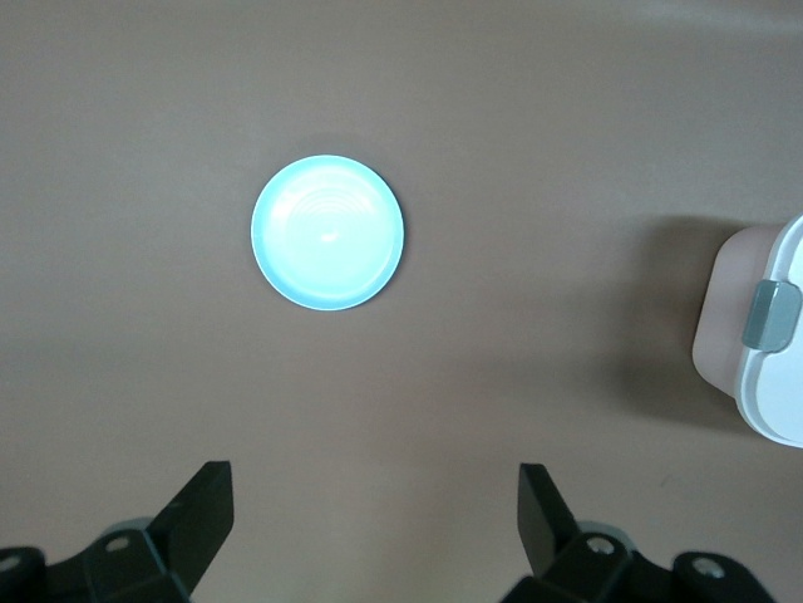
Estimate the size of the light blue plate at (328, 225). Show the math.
Actual size ≈ 18.4 cm
Edges: (327, 156), (327, 309)
Size in the image = 309 - 156 = 153 px
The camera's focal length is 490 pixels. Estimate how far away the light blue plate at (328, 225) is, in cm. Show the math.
Distance from the camera = focal length * actual size / size in the image = 490 * 18.4 / 153 = 58.9 cm
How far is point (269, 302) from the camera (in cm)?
61.8
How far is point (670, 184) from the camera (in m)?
0.578
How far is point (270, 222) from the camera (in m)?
0.593
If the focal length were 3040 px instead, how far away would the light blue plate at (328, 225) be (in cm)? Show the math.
Distance from the camera = focal length * actual size / size in the image = 3040 * 18.4 / 153 = 365.6 cm
